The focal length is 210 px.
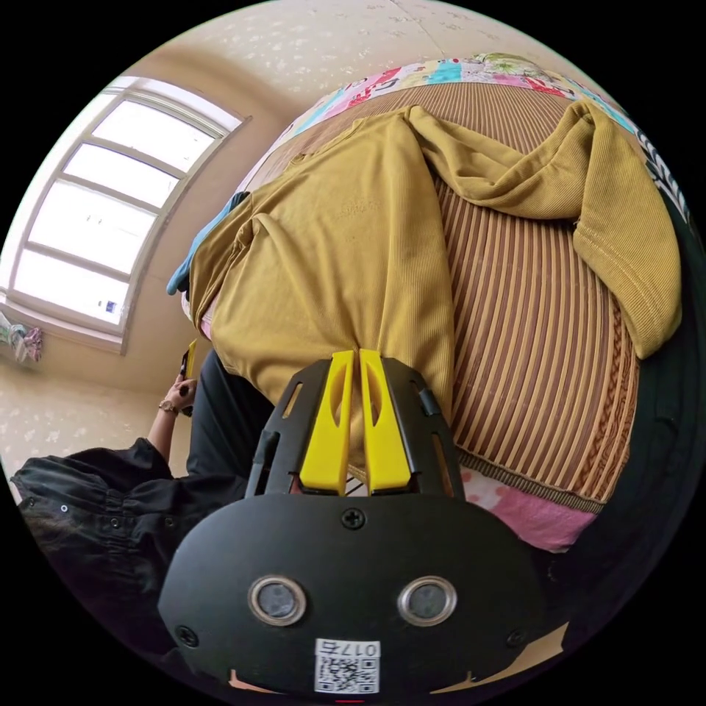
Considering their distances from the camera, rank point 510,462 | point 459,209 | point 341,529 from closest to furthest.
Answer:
point 341,529, point 510,462, point 459,209

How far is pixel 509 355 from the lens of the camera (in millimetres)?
117

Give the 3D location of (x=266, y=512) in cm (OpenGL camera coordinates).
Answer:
(-2.3, -4.2, -4.5)

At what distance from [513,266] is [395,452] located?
15.9 centimetres

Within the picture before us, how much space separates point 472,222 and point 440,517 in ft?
0.683

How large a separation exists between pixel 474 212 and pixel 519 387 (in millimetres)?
156

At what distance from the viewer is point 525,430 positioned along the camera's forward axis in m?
0.102

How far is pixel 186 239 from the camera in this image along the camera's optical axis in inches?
36.80

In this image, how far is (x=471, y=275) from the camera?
13.8cm

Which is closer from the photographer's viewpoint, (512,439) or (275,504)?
(275,504)

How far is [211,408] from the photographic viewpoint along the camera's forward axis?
0.349 metres

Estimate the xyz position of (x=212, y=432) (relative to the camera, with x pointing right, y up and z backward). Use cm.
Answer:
(-26.8, -14.2, -33.4)

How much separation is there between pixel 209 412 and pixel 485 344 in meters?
0.448

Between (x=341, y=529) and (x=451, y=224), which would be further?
(x=451, y=224)

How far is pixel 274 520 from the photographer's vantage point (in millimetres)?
43

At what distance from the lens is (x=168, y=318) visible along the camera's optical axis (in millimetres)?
1056

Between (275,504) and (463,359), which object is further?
(463,359)

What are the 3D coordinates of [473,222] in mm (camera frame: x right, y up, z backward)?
(109, 121, -140)

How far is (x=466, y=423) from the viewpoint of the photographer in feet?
0.411

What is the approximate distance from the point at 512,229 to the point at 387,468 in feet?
0.653

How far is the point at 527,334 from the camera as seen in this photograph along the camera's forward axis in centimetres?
11.0

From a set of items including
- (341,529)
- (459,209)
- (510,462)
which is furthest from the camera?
(459,209)

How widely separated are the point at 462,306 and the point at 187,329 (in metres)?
1.617
